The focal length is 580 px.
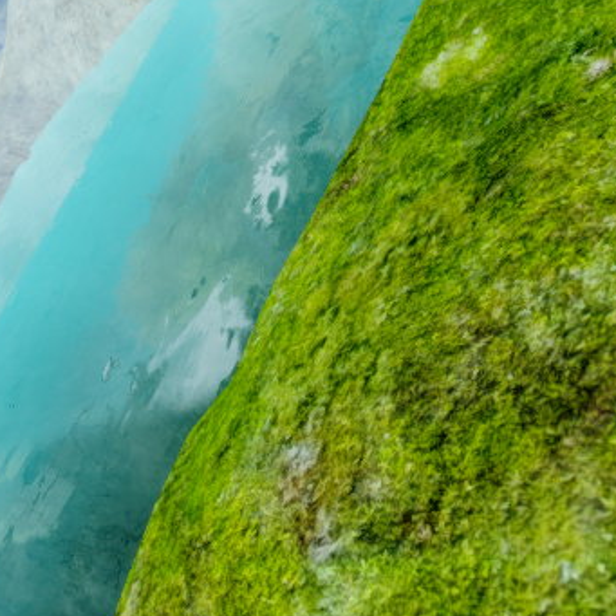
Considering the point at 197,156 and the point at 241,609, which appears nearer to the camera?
the point at 241,609

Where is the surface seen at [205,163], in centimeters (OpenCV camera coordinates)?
(-419, -616, 2693)

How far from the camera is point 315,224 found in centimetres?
196

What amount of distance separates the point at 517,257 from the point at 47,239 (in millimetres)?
30689

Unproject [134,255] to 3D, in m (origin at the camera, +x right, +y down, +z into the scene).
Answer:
(-7.32, -2.17, 27.51)

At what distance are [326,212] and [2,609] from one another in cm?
2569

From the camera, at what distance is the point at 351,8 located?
22.4 metres

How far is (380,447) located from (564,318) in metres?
0.37

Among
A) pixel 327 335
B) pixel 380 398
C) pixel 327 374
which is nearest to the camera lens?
pixel 380 398

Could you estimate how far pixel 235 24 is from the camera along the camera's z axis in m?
31.5

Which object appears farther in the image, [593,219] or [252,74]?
[252,74]

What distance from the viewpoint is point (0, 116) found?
38971mm

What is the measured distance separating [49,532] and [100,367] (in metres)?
6.58

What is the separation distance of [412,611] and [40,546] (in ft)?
80.9

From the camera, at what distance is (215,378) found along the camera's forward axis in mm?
23344

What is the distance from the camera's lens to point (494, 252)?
975mm

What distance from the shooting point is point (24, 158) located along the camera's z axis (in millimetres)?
37015

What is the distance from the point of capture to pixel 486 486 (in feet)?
2.54

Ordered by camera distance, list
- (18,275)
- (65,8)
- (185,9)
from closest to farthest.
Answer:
(18,275), (185,9), (65,8)

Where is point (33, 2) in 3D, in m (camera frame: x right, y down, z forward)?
(-15.55, -17.71, 39.01)

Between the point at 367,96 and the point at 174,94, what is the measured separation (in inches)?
592

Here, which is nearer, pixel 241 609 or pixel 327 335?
pixel 241 609

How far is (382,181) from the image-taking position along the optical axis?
5.82ft
